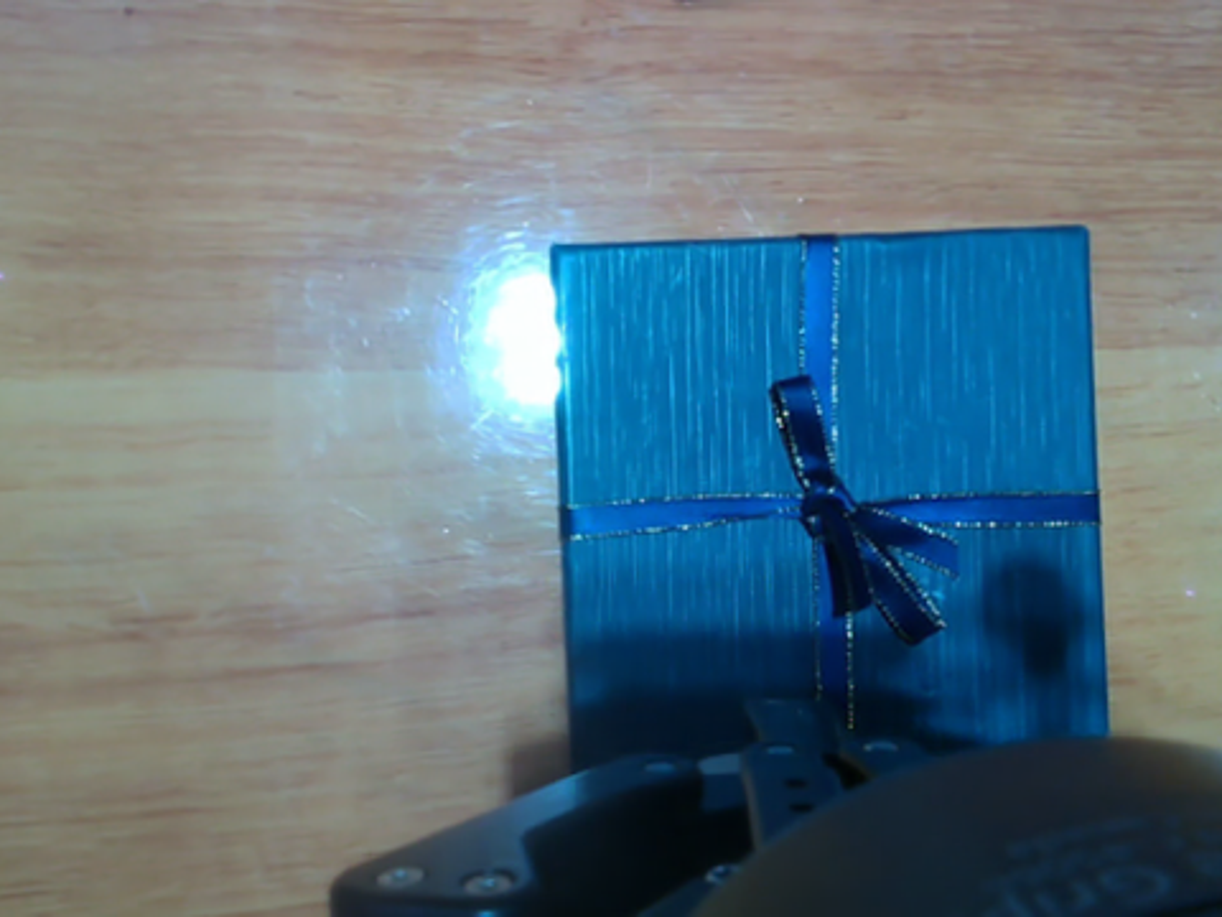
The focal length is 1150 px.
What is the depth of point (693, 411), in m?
0.317
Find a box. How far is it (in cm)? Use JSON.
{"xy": [922, 327], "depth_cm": 31.9}
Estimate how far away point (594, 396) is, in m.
0.316
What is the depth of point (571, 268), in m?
0.317
